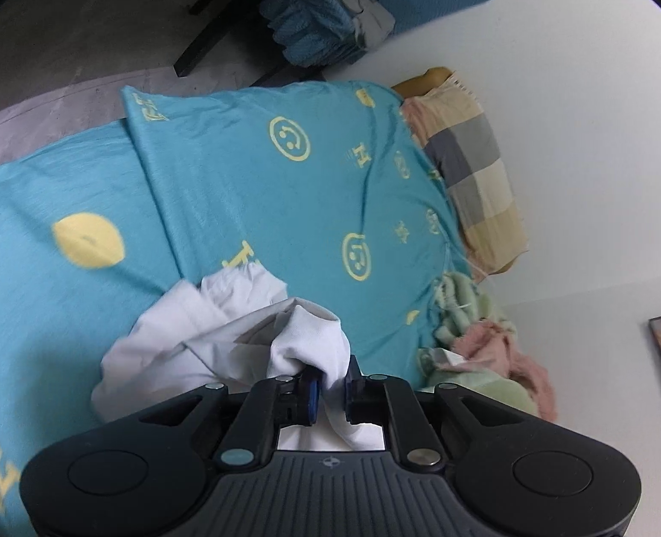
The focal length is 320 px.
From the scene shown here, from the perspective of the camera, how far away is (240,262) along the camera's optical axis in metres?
0.32

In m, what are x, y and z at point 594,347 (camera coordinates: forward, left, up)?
(0.888, -1.024, -0.285)

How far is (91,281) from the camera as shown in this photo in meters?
0.19

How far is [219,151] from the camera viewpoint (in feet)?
1.06

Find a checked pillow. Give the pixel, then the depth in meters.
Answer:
(474, 170), 0.934 meters

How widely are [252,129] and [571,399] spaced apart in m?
1.19

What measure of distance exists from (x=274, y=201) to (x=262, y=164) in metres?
0.05

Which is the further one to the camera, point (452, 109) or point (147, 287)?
point (452, 109)

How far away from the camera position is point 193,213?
0.28 meters

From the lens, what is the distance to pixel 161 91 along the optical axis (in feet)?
2.24

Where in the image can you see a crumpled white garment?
(192, 332)

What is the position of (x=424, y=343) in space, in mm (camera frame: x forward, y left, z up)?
(697, -217, -170)

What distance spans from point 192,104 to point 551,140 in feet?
4.00

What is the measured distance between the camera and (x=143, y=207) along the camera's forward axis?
0.24 metres

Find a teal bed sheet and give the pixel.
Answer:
(243, 196)

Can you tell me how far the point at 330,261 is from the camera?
0.43m

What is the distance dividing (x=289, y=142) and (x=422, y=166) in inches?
20.96

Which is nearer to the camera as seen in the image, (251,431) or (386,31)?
(251,431)

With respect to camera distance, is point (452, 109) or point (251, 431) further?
point (452, 109)

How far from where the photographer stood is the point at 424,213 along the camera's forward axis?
0.79 m
